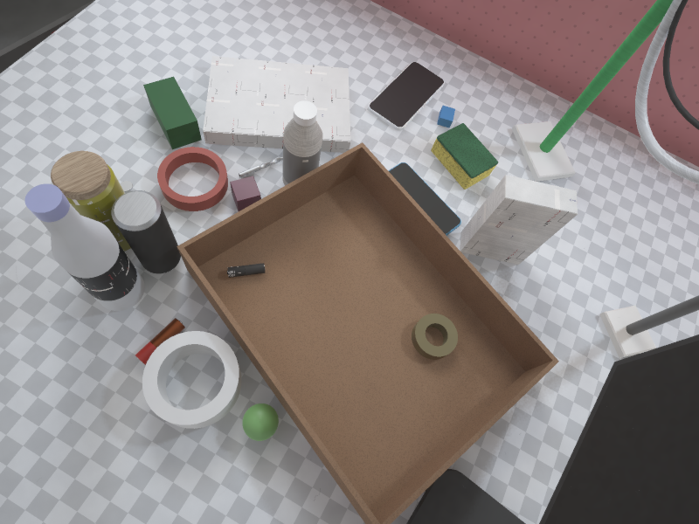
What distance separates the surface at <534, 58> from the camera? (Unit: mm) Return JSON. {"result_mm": 888}
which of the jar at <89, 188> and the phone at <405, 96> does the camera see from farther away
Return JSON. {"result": "phone"}
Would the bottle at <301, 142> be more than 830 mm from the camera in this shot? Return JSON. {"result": false}
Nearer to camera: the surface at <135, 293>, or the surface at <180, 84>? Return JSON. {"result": "surface at <135, 293>"}
